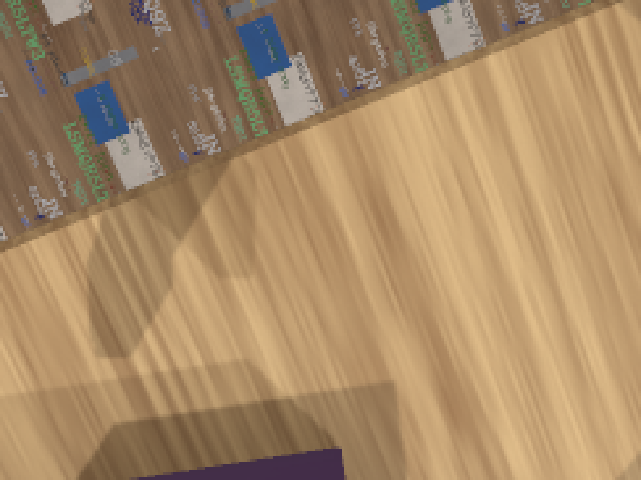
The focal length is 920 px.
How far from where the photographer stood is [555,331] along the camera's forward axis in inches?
7.69

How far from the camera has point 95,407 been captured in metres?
0.19

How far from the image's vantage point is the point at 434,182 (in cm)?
19.0

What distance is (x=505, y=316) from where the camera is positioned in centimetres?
19.4

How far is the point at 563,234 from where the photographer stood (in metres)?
0.19

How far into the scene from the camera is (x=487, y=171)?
0.19 m

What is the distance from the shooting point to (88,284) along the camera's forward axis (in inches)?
7.51

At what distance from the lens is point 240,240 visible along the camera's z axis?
7.50 inches
